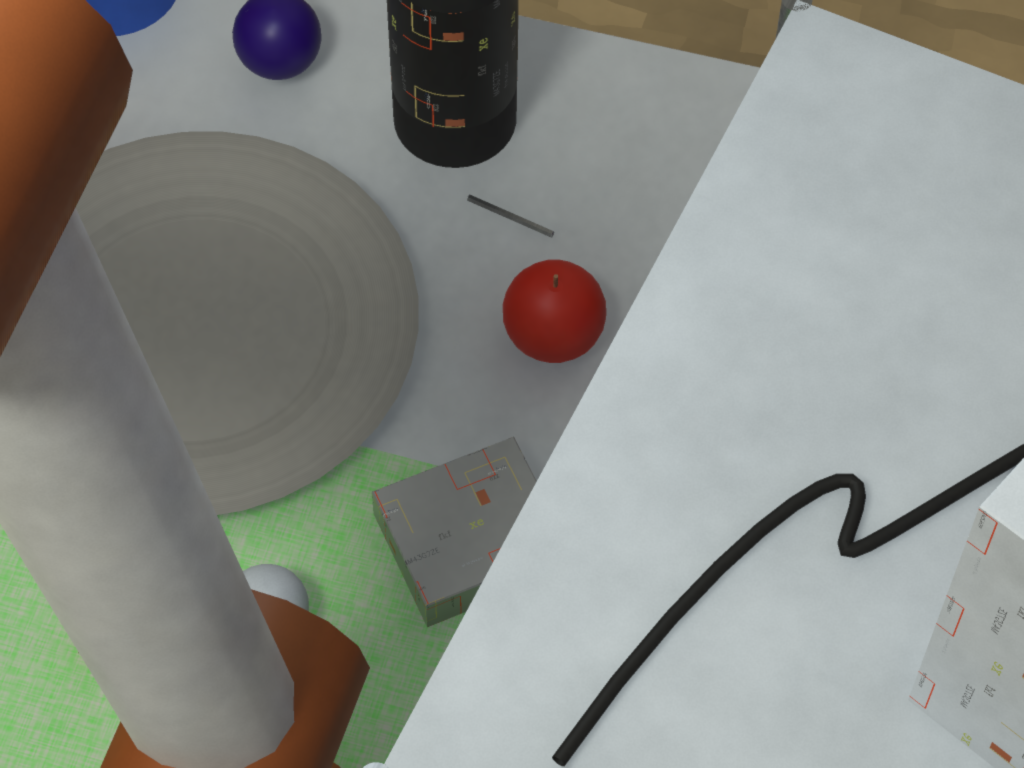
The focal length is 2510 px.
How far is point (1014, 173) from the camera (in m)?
1.136
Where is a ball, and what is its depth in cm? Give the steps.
Position in the image: (276, 37)
Edges: (233, 40), (320, 40)
Apparent span = 320 - 233 = 87 px
Actual span: about 5.3 cm
Depth = focal length * actual span / apparent span = 2510 * 5.3 / 87 = 152.9 cm
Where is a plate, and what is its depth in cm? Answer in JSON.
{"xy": [255, 302], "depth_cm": 147.5}
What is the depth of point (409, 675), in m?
1.362
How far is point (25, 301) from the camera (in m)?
0.771
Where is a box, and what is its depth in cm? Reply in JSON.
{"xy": [453, 524], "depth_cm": 137.6}
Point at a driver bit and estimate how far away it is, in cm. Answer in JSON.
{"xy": [510, 216], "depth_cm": 150.8}
